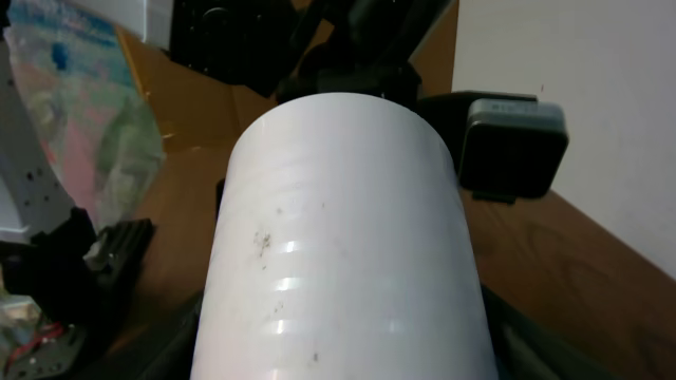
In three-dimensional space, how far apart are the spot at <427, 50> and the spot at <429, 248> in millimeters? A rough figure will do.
approximately 954mm
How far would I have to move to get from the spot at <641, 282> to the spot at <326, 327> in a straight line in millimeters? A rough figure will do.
approximately 558mm
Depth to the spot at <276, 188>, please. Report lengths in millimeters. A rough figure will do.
approximately 78mm
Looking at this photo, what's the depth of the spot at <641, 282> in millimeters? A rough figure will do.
approximately 439mm
